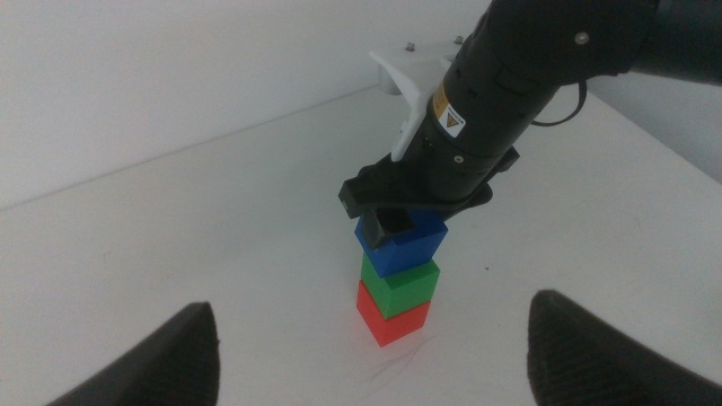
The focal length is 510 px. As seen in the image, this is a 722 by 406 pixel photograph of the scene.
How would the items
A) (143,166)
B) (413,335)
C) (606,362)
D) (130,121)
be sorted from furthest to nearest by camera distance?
(143,166), (130,121), (413,335), (606,362)

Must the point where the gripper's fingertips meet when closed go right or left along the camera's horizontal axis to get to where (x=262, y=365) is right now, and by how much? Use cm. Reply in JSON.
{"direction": "left", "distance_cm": 9.9}

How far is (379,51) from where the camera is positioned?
358 millimetres

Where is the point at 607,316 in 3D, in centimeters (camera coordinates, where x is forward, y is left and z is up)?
(54.3, -26.1, -12.0)

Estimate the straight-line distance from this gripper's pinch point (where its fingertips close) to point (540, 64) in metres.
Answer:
0.170

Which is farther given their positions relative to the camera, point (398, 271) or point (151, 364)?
point (398, 271)

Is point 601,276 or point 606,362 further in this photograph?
point 601,276

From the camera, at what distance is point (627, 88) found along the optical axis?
2.833ft

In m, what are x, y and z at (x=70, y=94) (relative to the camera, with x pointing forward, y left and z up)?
(0.557, 0.314, 0.118)

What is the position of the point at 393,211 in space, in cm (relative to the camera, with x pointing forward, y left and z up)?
(37.5, -2.4, -0.6)

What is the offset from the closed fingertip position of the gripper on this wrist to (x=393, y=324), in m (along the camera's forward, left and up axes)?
(0.358, -0.026, -0.082)

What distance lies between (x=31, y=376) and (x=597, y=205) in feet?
2.132

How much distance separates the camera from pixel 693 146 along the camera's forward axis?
80.2 centimetres

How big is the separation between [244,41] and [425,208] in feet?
1.291

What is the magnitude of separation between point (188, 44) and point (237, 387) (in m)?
0.384

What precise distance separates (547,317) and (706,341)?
538mm

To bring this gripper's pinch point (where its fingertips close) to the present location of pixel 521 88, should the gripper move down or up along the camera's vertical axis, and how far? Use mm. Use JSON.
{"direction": "up", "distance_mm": 88}

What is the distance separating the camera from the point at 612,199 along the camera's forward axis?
0.659m

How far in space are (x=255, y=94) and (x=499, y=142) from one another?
0.470 metres

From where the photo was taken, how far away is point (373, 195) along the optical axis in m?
0.343

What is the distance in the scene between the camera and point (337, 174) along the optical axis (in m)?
0.679

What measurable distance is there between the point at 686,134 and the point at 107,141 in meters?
0.836

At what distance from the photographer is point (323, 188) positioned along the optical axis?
0.661m

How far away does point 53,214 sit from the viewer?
60.8 centimetres

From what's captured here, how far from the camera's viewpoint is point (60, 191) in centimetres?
63.2

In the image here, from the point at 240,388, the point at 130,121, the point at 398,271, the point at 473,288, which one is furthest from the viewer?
the point at 130,121
